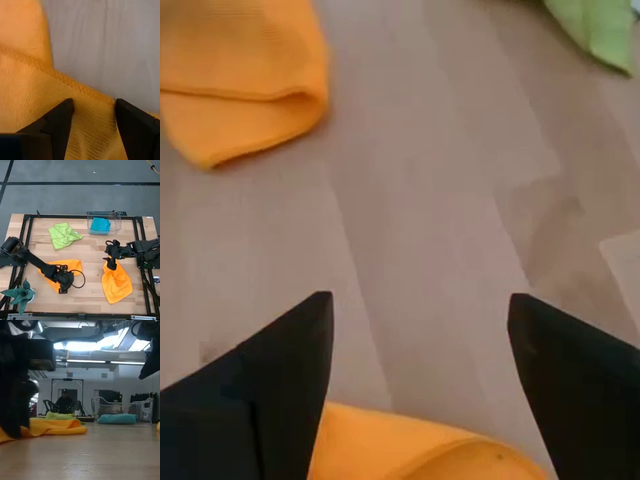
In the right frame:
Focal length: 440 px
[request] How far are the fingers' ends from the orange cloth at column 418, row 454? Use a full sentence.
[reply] The gap from the gripper tips to the orange cloth at column 418, row 454 is around 13.0 centimeters.
